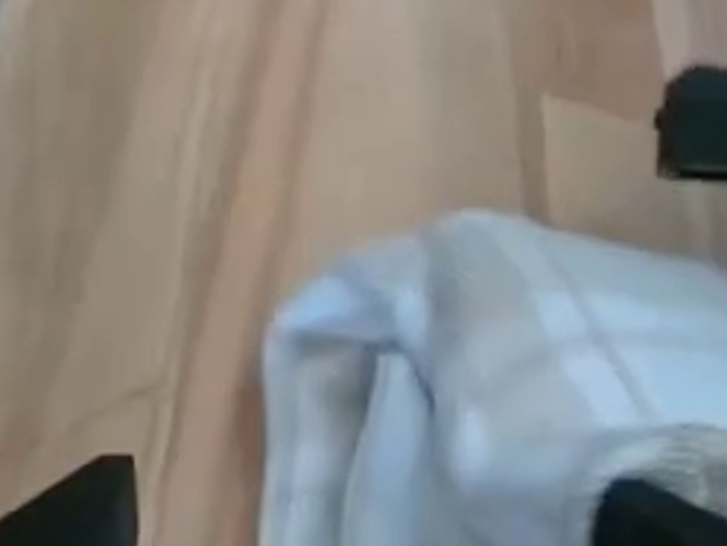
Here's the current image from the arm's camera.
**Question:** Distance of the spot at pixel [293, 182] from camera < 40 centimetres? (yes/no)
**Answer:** yes

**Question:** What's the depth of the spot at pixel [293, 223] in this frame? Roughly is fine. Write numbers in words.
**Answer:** twenty-one centimetres

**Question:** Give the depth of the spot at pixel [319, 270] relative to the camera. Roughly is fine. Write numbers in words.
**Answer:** twenty-one centimetres

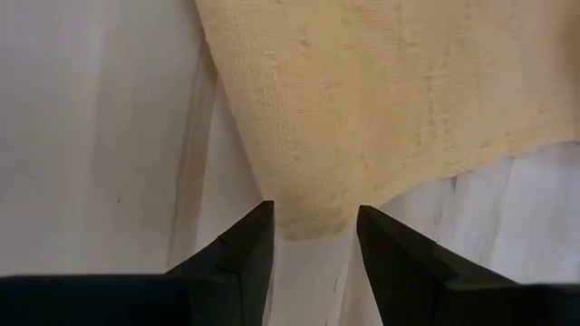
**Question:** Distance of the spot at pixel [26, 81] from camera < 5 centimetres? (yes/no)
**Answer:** no

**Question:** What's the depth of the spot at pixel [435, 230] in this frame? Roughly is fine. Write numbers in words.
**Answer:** nineteen centimetres

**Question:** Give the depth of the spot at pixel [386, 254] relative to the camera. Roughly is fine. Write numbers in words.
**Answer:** eight centimetres

